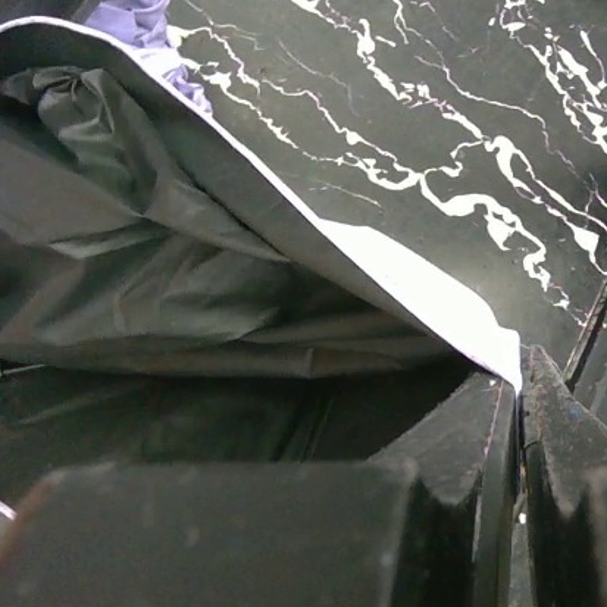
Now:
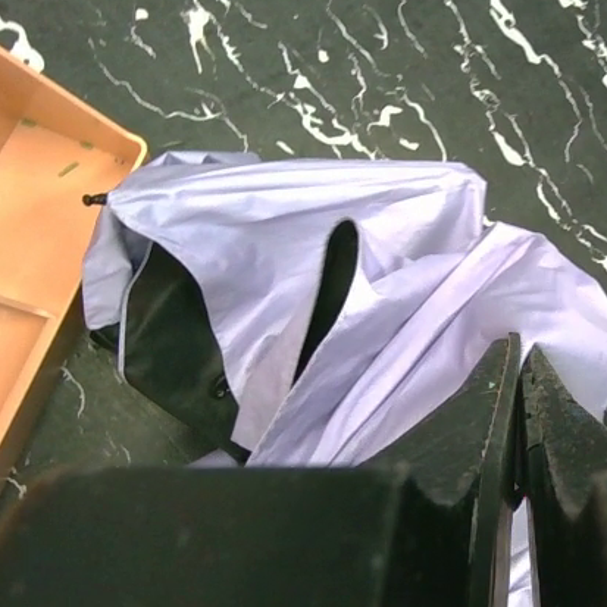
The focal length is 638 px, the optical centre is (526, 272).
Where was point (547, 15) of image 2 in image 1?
out of view
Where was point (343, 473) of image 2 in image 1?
on the gripper
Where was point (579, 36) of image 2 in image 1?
out of view
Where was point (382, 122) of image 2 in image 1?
out of view
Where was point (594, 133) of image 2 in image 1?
out of view
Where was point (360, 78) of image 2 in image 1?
out of view
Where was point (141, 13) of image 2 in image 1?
out of view
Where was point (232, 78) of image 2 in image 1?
out of view
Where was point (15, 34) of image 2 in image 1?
out of view
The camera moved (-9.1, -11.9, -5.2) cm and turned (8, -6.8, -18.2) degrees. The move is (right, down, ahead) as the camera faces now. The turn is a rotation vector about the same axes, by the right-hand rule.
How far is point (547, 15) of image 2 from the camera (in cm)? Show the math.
Same point in image 1: out of view, so can't triangulate
Depth by eye ≈ 43.0 cm
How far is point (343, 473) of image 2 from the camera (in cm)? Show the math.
Same point in image 1: it moves with the camera, so can't triangulate
Depth by eye ≈ 3.4 cm
